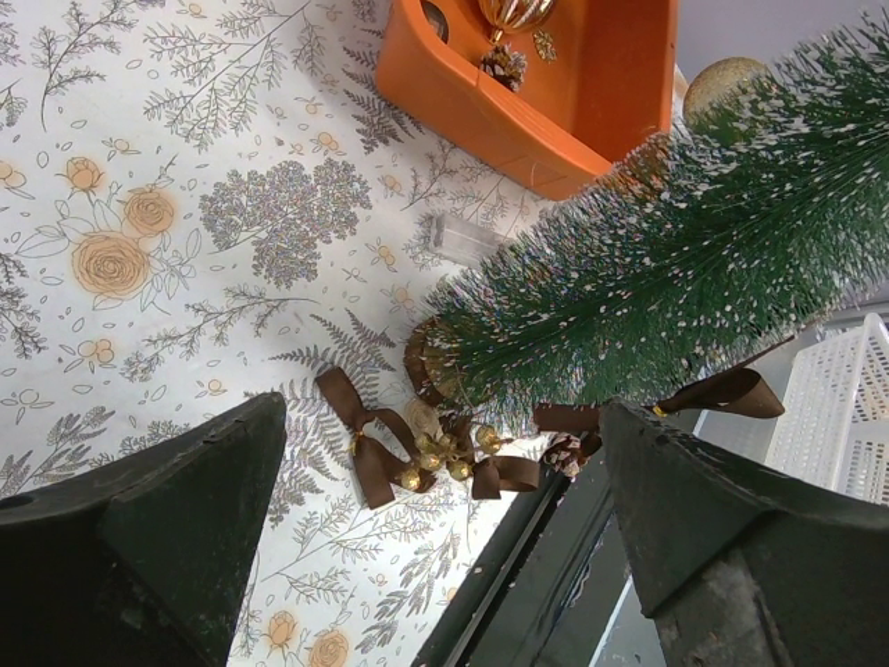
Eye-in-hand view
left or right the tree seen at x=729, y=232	right
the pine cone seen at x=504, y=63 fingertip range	17 in
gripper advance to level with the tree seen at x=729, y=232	2 in
